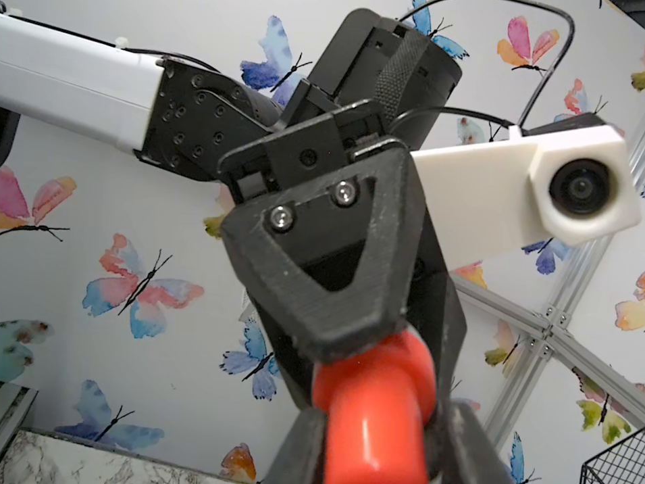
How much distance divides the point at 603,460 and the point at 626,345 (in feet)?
0.537

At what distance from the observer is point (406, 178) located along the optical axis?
0.136 metres

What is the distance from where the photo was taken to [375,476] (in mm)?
75

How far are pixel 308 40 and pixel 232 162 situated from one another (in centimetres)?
53.1

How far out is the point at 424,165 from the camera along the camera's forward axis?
184 mm

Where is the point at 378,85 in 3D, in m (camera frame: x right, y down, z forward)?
(0.030, -0.077, 0.227)

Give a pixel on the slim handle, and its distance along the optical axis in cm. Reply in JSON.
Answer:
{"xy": [373, 468], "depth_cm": 7.6}

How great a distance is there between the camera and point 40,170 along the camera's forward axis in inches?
24.13

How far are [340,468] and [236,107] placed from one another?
0.660 feet

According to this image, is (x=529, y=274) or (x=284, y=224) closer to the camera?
(x=284, y=224)

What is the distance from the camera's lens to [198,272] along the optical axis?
70.9 centimetres

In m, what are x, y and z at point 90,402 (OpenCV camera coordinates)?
(-0.328, 0.208, 0.736)

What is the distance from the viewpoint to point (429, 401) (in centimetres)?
9.3

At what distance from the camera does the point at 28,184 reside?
616 mm

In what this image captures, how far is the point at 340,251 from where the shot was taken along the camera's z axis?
0.140 meters

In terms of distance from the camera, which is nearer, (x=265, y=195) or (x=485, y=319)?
(x=265, y=195)

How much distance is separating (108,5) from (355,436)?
24.92 inches

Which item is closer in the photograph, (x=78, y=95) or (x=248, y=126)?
(x=248, y=126)
